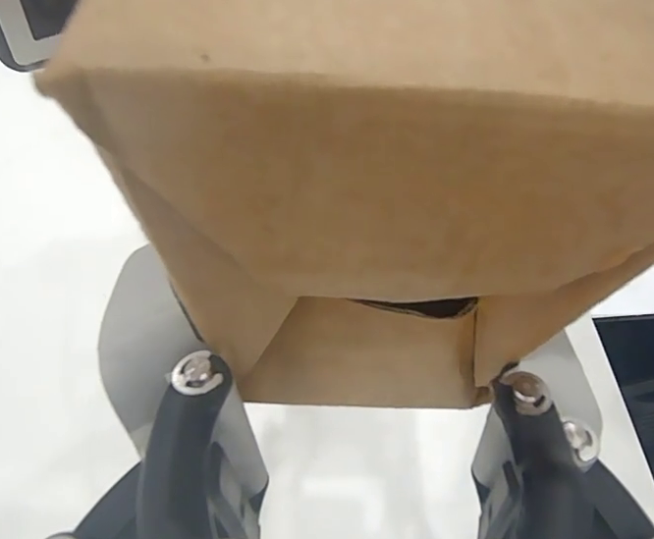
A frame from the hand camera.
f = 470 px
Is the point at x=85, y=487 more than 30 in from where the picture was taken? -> No.
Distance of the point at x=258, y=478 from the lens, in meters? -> Approx. 0.096 m.
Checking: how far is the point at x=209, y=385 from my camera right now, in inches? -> Approx. 3.5 in.
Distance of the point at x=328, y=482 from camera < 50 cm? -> Yes.
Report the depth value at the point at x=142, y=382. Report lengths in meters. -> Approx. 0.092 m.
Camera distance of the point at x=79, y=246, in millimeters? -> Approx. 350 mm.
